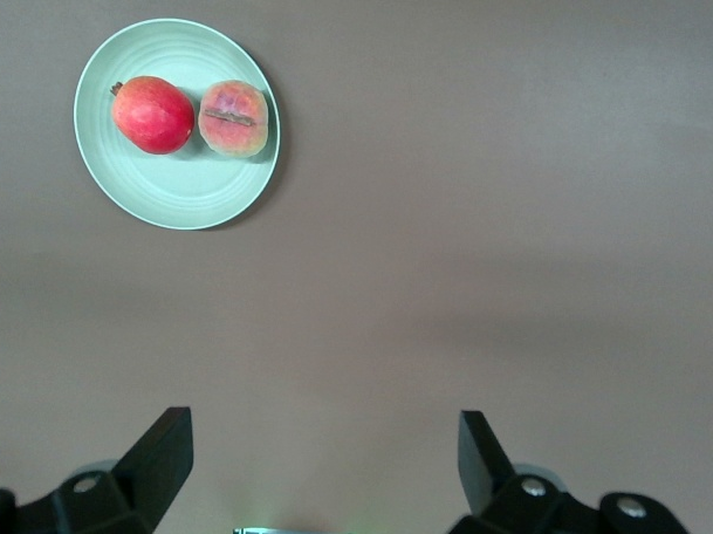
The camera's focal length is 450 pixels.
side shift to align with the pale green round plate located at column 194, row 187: left: 182 millimeters
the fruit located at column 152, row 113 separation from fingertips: 403 millimeters
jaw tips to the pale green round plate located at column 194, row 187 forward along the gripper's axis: 388 millimeters
